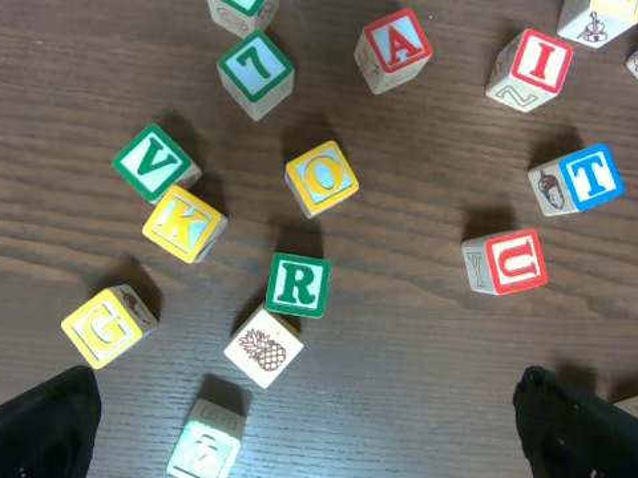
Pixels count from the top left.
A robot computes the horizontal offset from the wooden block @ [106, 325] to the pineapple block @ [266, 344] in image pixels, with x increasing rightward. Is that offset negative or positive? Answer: Positive.
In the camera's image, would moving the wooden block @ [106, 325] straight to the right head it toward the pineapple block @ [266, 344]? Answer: Yes.
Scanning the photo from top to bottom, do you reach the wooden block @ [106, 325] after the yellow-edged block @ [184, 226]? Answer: Yes.
